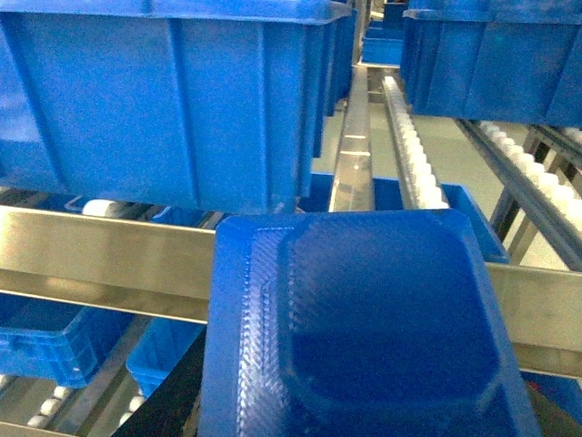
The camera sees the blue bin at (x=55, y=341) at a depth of 70.2 cm.
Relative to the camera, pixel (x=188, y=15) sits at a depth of 23.2 cm.
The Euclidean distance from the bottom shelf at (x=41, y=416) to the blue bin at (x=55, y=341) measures 14.9 cm.
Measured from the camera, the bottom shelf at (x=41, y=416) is 70.9 cm away.
